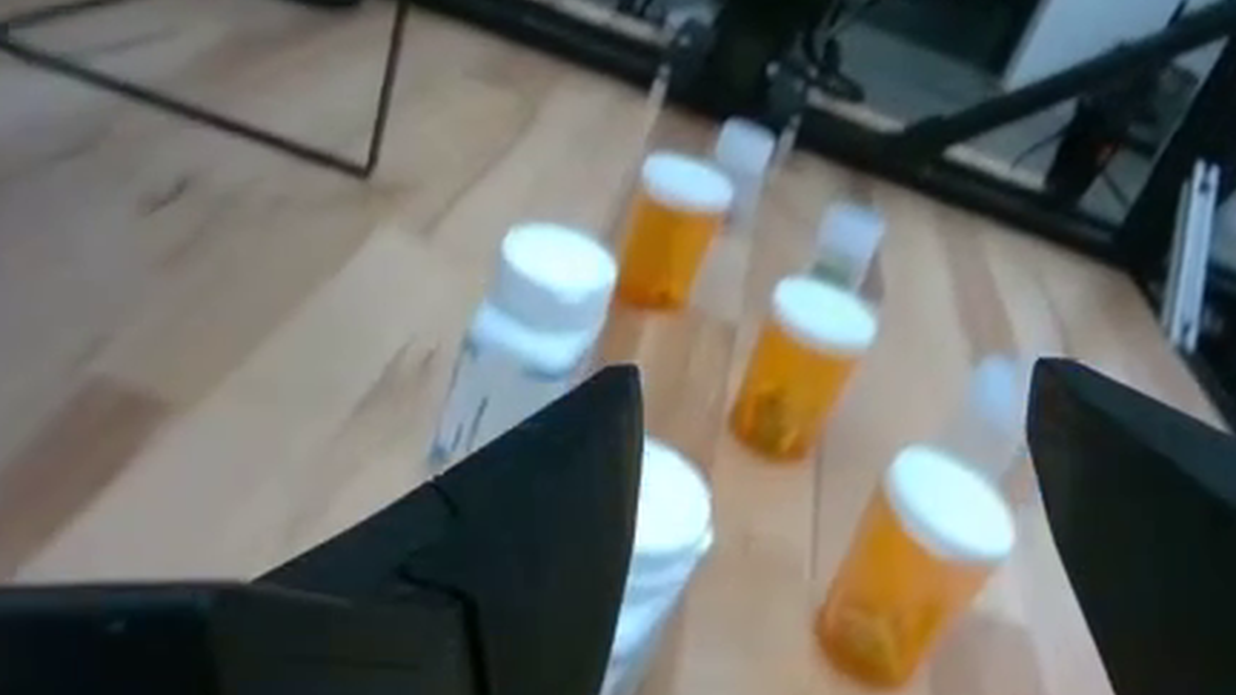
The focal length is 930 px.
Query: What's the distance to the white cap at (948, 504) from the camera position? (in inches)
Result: 11.3
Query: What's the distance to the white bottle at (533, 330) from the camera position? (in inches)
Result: 11.7
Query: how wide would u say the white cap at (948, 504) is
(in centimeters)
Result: 4.3
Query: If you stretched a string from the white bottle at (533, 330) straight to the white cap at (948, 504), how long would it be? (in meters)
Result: 0.142
